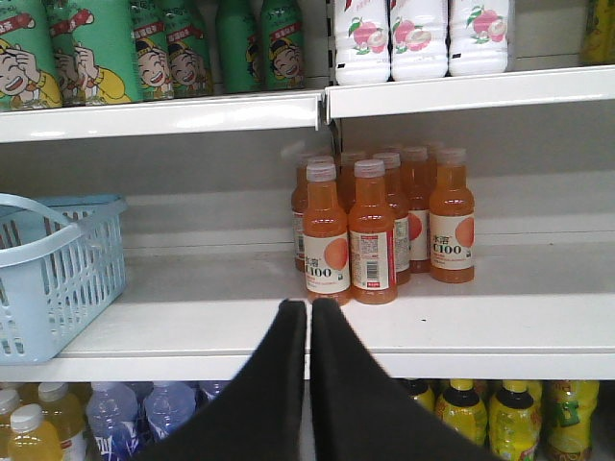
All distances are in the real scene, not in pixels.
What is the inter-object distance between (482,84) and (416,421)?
43.3cm

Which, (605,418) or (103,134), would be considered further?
(605,418)

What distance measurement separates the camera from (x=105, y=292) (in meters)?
0.690

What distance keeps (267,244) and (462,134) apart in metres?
0.395

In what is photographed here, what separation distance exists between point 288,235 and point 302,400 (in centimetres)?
78.6

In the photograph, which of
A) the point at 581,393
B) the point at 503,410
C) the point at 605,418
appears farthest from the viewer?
the point at 605,418

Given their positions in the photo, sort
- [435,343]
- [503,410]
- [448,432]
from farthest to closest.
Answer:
[503,410]
[435,343]
[448,432]

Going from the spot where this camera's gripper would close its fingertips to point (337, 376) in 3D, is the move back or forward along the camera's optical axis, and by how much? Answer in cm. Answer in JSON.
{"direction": "back", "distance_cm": 3.9}

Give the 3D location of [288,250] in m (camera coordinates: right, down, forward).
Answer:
(-0.031, 0.061, 0.881)

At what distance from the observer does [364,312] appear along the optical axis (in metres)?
0.635

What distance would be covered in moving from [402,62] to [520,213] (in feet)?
1.398

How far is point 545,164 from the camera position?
801 millimetres

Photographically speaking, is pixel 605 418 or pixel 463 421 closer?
pixel 463 421

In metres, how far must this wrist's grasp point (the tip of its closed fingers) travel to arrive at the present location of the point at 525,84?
0.408

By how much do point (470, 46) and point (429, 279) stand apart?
34.5cm

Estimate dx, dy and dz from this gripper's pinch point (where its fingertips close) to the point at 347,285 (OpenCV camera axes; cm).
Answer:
(5.8, 6.5, 53.8)

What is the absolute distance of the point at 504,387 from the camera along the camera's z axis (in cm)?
63.1

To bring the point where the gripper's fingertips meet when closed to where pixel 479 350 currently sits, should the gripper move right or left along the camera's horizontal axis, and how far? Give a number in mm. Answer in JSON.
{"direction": "right", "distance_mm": 194}

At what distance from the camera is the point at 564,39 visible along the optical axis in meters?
0.737

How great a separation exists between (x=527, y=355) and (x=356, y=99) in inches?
13.15

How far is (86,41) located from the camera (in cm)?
51.1

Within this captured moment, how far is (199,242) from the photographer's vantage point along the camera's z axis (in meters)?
0.900

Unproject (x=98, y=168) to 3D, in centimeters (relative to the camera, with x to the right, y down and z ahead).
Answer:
(-38.4, -9.1, 88.9)

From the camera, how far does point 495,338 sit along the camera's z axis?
55.4 cm

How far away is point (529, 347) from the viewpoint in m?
0.532

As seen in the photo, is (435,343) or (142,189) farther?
(142,189)

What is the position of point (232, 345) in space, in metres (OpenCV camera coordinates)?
(-0.090, 0.157, 0.584)
